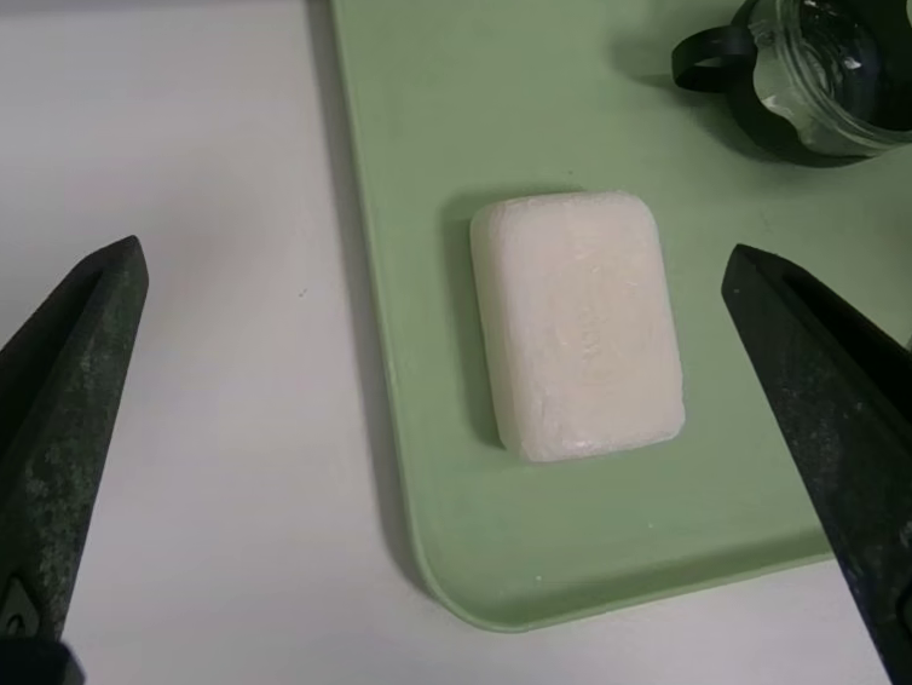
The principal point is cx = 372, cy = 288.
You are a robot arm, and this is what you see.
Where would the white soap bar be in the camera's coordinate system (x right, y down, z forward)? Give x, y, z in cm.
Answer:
6.2, -1.3, 25.3
